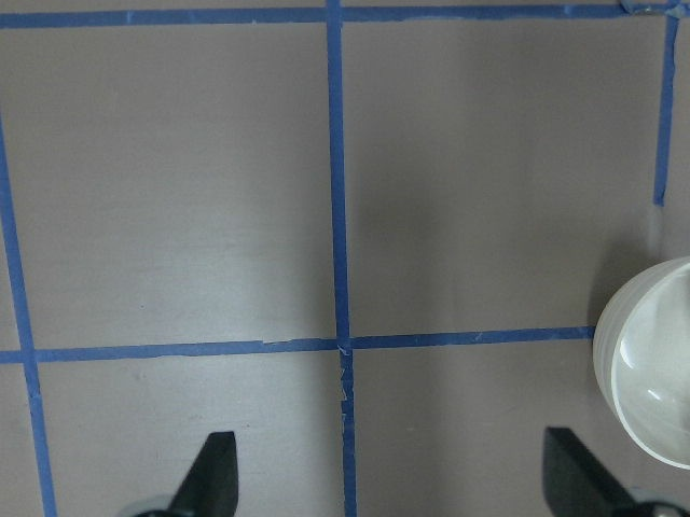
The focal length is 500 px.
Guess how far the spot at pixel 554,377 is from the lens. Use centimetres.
39.9
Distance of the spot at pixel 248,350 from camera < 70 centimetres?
yes
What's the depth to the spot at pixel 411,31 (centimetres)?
35.2
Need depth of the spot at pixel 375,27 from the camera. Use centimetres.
35.1
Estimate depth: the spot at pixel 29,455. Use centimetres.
38.8
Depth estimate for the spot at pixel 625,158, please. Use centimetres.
37.4
